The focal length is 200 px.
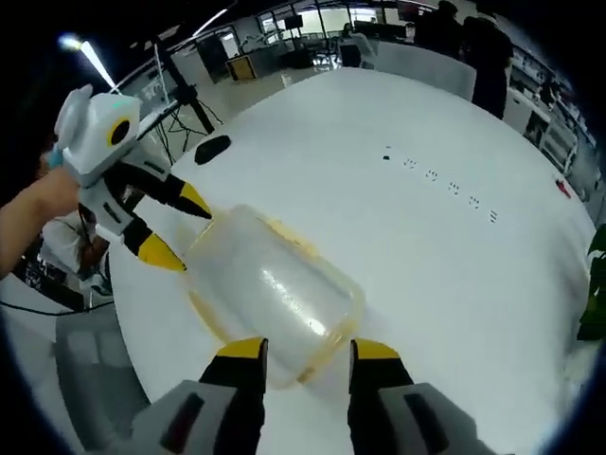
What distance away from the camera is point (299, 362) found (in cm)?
18.8

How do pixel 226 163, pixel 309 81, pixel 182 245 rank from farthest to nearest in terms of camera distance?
pixel 309 81 → pixel 226 163 → pixel 182 245

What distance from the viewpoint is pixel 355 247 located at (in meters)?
0.239

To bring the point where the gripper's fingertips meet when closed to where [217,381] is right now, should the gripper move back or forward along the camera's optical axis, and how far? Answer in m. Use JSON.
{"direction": "back", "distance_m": 0.071}

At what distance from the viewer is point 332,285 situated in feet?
0.730

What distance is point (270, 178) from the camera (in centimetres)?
32.8

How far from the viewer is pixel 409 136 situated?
321 mm

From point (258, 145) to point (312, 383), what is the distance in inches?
17.05

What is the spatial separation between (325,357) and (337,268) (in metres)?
0.104

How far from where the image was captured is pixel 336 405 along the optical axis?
0.158 metres

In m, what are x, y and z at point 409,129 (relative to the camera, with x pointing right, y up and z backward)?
(0.221, 0.236, -0.332)

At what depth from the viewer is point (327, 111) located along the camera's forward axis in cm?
41.3

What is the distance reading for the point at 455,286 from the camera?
0.612ft

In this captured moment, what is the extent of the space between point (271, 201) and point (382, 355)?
0.265 meters

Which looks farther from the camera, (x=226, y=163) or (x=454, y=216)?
(x=226, y=163)

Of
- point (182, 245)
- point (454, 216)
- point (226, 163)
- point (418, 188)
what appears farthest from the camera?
point (226, 163)

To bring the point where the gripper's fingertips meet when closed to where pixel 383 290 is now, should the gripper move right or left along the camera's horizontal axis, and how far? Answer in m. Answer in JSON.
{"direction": "right", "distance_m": 0.077}

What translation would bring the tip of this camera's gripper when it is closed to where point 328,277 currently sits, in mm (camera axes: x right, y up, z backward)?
(16, 13, -101)

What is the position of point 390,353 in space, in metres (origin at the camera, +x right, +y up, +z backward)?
(0.043, -0.057, -0.083)

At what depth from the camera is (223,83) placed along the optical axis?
3.207 meters

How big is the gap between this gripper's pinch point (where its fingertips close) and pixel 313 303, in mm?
90

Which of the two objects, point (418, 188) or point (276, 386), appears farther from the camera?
point (418, 188)

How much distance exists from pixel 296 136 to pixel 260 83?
3.428 m

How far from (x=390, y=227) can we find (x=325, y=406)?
0.753 ft

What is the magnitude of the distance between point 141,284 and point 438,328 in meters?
0.482

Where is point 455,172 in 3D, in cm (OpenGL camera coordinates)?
(26.5, 12.1, -26.1)

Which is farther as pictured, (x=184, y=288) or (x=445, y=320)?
(x=184, y=288)
